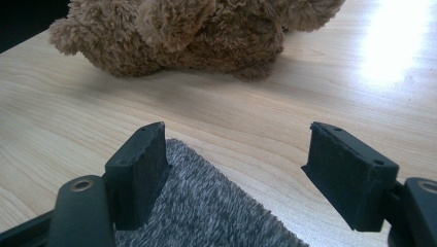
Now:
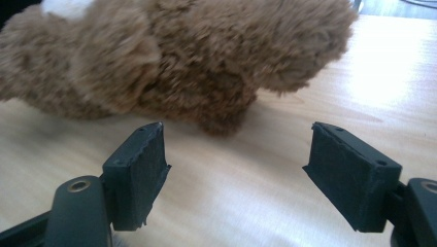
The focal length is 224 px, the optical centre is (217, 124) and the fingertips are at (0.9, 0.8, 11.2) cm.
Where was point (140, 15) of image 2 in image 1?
out of view
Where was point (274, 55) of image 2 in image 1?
out of view
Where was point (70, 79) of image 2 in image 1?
[133, 28]
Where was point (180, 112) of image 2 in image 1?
[223, 55]
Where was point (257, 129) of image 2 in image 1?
[284, 74]
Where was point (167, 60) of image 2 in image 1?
[217, 5]
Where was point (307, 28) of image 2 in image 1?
out of view
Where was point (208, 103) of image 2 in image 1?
[247, 46]
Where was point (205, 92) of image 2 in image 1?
[245, 35]
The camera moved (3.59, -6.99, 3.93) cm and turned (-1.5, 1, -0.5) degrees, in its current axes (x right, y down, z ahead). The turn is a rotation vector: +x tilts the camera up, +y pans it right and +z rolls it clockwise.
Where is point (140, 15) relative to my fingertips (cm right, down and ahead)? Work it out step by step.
In image 1: out of view, so can't triangulate
Estimated depth ≈ 15.6 cm
Right of the camera = (x - centre x) * depth / focal length = (140 - 217) * 15.6 / 224 = -5.4 cm
Down from the camera = (y - centre y) * depth / focal length = (15 - 124) * 15.6 / 224 = -7.6 cm
From the fingertips = (right, down, depth) - fingertips = (-5.4, -7.6, 15.6) - (0.9, 0.8, 11.2) = (-6.3, -8.4, 4.4) cm
Between the fingers? no
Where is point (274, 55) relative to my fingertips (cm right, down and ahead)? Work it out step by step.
In image 1: out of view, so can't triangulate
Estimated depth ≈ 15.2 cm
Right of the camera = (x - centre x) * depth / focal length = (274 - 217) * 15.2 / 224 = 3.9 cm
Down from the camera = (y - centre y) * depth / focal length = (55 - 124) * 15.2 / 224 = -4.7 cm
From the fingertips = (right, down, depth) - fingertips = (3.9, -4.7, 15.2) - (0.9, 0.8, 11.2) = (3.0, -5.5, 4.0) cm
Between the fingers? no
